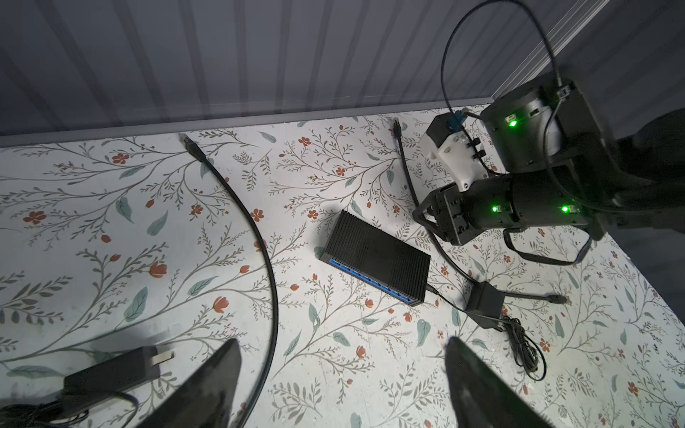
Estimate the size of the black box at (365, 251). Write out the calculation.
Physical span ≈ 13.9 cm
Edge pixels: (331, 234), (426, 282)
Span in pixels = √((426 - 331)² + (282 - 234)²) = 106 px
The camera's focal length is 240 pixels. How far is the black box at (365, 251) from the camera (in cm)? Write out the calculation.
Distance = focal length · physical span / span in pixels = 240 · 13.9 / 106 = 31.5 cm
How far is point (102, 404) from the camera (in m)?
0.20
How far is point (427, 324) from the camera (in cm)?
32.2
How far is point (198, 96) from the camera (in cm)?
34.9
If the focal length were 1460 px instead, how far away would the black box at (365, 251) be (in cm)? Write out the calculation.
Distance = focal length · physical span / span in pixels = 1460 · 13.9 / 106 = 191.5 cm
